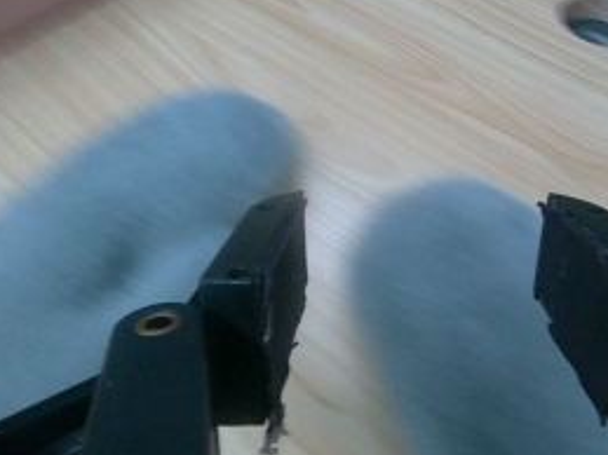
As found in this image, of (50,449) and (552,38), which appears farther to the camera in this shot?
(552,38)

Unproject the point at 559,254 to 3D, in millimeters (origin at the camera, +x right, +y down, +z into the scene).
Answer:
(48, 5, 91)

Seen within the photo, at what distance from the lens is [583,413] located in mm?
163

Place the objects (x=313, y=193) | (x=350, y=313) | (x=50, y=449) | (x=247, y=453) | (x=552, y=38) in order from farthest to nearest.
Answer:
(x=552, y=38) > (x=313, y=193) > (x=350, y=313) > (x=247, y=453) > (x=50, y=449)

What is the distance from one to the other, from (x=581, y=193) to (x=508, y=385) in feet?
0.310

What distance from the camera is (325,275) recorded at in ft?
0.665

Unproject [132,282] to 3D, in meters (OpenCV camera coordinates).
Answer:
(-0.062, 0.020, 0.197)

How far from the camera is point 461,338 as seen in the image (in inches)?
7.17

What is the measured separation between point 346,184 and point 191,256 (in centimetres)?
7.3

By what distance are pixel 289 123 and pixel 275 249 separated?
171 mm

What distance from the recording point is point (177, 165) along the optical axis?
20.9 centimetres

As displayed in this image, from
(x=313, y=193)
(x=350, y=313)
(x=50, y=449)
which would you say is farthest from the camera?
(x=313, y=193)

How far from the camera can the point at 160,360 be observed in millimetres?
66

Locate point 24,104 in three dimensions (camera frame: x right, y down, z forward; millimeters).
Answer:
(-138, -62, 271)

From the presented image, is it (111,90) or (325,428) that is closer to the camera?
(325,428)

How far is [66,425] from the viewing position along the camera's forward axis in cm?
7.0

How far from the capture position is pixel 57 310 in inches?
7.78

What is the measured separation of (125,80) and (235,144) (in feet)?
0.316

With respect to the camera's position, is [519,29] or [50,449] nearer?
[50,449]

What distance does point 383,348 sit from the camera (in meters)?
0.185

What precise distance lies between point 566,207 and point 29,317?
18.6 centimetres

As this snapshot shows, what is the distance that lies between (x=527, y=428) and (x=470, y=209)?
0.291 ft

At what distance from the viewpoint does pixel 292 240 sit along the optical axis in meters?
0.096
